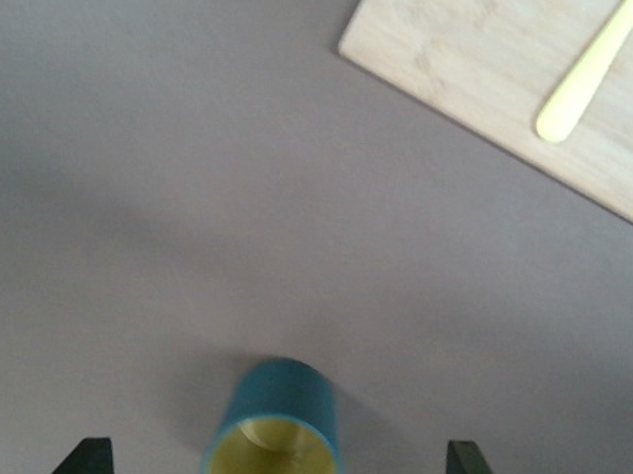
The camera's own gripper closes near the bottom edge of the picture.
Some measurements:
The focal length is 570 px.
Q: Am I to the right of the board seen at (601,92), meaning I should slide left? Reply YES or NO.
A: NO
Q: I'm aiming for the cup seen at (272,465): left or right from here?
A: Left
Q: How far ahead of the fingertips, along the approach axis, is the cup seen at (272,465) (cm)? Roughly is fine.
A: 23 cm
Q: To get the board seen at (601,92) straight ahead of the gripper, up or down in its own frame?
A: Up
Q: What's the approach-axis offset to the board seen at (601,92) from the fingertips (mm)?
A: 211 mm
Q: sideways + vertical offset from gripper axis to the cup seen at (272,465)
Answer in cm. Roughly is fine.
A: 2 cm left, 11 cm down
